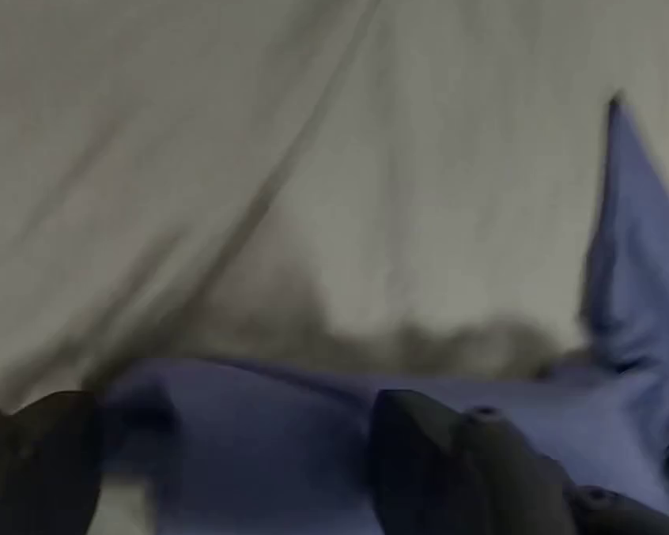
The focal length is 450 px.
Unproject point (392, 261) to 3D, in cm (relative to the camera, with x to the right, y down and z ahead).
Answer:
(1.9, -0.2, 14.8)

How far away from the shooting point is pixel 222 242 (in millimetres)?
119

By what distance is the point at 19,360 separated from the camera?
91 millimetres

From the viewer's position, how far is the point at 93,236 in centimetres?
10.2

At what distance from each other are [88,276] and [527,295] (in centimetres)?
16.9

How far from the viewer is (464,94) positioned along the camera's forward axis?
17.3 centimetres

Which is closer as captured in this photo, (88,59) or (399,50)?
(88,59)

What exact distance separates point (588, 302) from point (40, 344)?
9.40 inches

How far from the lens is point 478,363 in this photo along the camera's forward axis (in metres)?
0.170

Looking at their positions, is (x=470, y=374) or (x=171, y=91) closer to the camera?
(x=171, y=91)

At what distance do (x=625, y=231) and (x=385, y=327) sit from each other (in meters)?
0.185

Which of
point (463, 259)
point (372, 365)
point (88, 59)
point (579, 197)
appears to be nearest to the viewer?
point (88, 59)

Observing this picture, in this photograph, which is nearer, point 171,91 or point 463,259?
point 171,91

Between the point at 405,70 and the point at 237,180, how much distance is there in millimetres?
81

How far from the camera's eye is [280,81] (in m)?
0.130

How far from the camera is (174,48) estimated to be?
0.372 ft

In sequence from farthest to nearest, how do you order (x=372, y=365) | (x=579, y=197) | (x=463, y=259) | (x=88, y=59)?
1. (x=579, y=197)
2. (x=463, y=259)
3. (x=372, y=365)
4. (x=88, y=59)

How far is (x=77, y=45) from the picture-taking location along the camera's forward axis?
9.9 centimetres

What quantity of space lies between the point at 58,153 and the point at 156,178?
1.07 inches

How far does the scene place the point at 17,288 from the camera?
0.299 feet

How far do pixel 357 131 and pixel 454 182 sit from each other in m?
0.045

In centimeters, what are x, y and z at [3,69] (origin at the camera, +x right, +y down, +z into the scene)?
(-8.6, -5.2, 8.8)

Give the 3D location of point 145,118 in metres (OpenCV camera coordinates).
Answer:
(-0.050, -0.040, 0.109)
